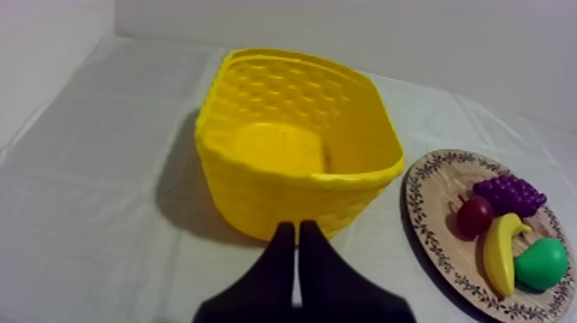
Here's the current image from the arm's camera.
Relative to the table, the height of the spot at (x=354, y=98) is 7.8 cm.
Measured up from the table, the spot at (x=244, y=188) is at 8.3 cm.
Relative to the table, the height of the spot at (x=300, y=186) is 10.3 cm.
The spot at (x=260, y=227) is 3.1 cm above the table.
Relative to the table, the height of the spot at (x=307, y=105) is 4.0 cm.
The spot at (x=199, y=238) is 0.0 cm above the table.
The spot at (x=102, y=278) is 0.0 cm above the table.
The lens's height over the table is 28.1 cm.
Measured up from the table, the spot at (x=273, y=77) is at 7.3 cm.
